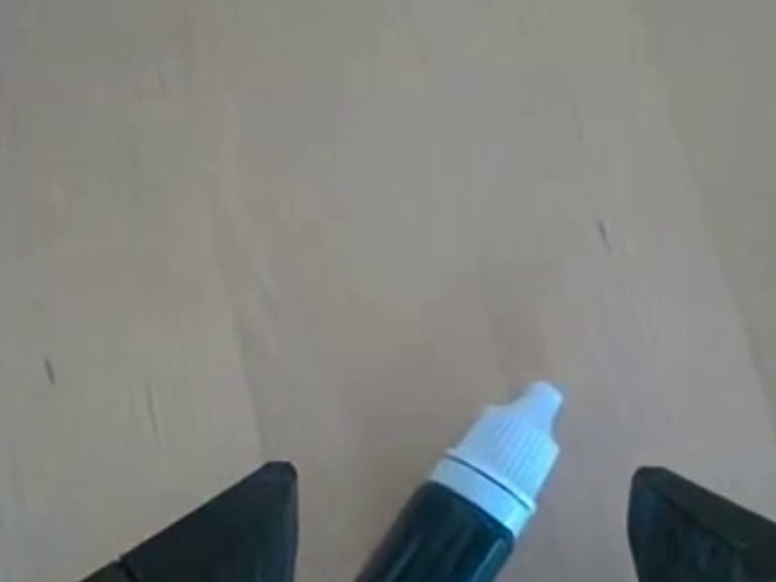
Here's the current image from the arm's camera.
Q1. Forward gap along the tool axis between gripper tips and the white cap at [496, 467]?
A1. About 16 mm, forward only.

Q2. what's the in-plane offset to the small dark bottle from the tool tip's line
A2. The move is 4 mm to the left and 11 mm down.

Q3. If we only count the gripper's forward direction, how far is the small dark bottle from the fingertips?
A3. Roughly 9 mm ahead of the tips.

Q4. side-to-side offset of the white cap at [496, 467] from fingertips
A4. For the white cap at [496, 467]: 5 mm to the right.

